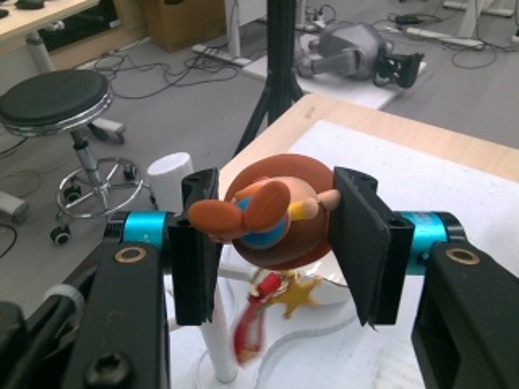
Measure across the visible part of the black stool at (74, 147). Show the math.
Actual size: about 49.7 cm
Opposite edges: (43, 75), (104, 215)
Size in pixels = sqrt((104 - 43)^2 + (215 - 75)^2) = 153 px
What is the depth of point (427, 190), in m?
0.492
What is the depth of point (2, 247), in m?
1.267
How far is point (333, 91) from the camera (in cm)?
183.9
